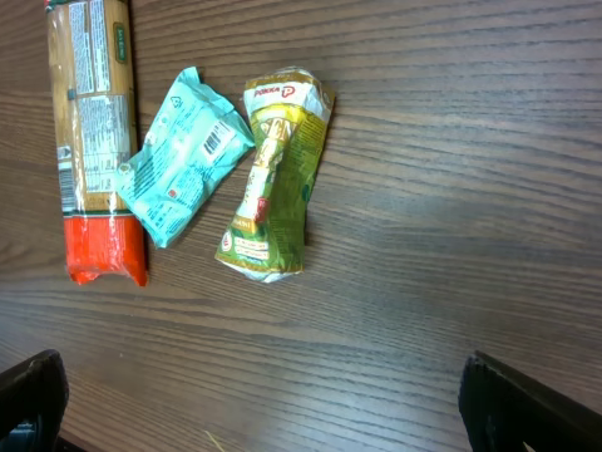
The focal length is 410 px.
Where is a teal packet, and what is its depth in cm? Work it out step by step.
Location: (198, 138)
Endpoints: (132, 211), (225, 99)
Apparent span = sqrt((225 - 132)^2 + (211 - 99)^2) = 146 px
Physical span: about 11.3 cm
Depth = focal length * physical span / apparent span = 410 * 11.3 / 146 = 31.7 cm
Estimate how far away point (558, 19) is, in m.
0.231
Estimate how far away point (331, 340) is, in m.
0.306
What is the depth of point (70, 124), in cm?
35.4
